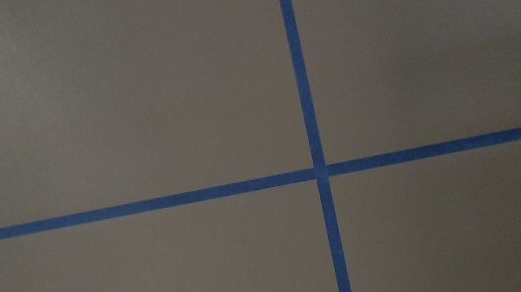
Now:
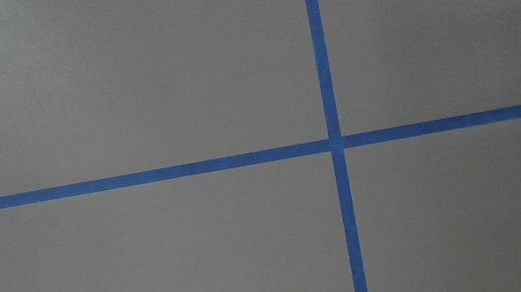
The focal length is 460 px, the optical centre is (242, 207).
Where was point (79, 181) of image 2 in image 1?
[74, 213]
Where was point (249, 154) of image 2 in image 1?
[236, 184]
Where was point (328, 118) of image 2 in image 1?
[312, 147]
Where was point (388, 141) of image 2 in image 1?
[370, 168]
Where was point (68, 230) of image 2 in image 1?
[64, 260]
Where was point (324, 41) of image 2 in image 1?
[306, 74]
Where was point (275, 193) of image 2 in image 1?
[263, 221]
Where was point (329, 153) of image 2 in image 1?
[314, 181]
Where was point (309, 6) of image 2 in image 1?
[291, 41]
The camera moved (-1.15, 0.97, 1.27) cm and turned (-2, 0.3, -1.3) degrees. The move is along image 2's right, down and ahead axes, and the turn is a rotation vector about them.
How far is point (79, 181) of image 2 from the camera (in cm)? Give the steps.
Match in image 1: (74, 213)
Lens distortion: small
Without the rotation = (74, 213) rotated by (2, -0.3, 1.3) degrees = (71, 193)
Parallax in y = 193 - 181 = 12 px
Pixels from centre = 193 - 207 = -14 px
Depth = (focal length * move down - pixels from centre * move ahead) / parallax = (460 * 0.97 - (-14) * 1.27) / 12 = (446.2 - (-17.78)) / 12 = 463.98 / 12 = 38.7 cm
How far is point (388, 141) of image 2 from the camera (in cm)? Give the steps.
Match in image 1: (370, 168)
Lens distortion: small
Without the rotation = (370, 168) rotated by (2, -0.3, 1.3) degrees = (369, 155)
Parallax in x = 369 - 388 = -19 px
Pixels from centre = 369 - 242 = 127 px
Depth = (focal length * move right - pixels from centre * move ahead) / parallax = (460 * (-1.15) - 127 * 1.27) / (-19) = (-529 - 161.29) / (-19) = -690.29 / (-19) = 36.3 cm
